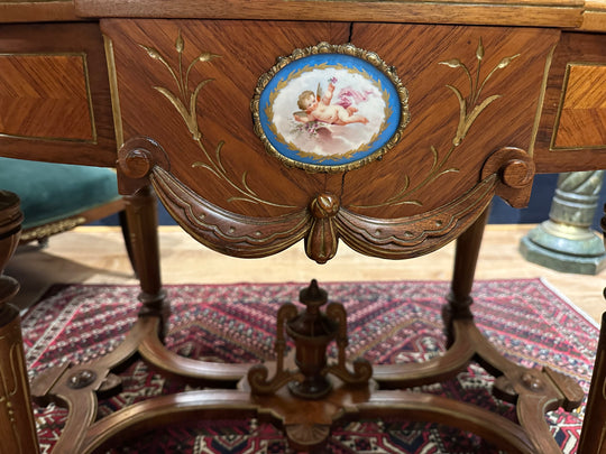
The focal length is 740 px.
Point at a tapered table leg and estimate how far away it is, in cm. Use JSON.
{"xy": [146, 250], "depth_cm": 113.3}
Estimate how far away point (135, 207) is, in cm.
109.5
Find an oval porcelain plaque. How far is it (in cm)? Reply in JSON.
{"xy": [330, 108], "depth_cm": 58.5}
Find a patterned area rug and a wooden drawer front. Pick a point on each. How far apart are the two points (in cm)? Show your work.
Patterned area rug: at (373, 337), depth ≈ 129.5 cm
Wooden drawer front: at (259, 184), depth ≈ 61.9 cm
Gap in the image plane ≈ 27.8 cm
Depth gap = 129.5 - 61.9 = 67.6 cm
Total distance = sqrt(gap in the image plane^2 + depth gap^2) = sqrt(27.8^2 + 67.6^2) = 73.1 cm
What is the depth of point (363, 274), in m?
1.631
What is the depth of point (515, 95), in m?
0.606
